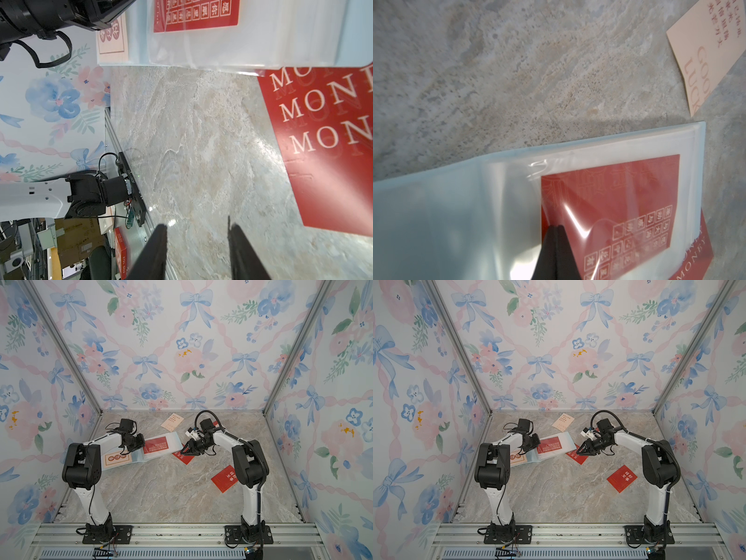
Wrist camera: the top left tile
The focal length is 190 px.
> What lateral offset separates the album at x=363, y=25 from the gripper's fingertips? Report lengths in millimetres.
81 millimetres right
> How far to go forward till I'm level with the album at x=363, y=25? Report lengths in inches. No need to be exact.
2 inches
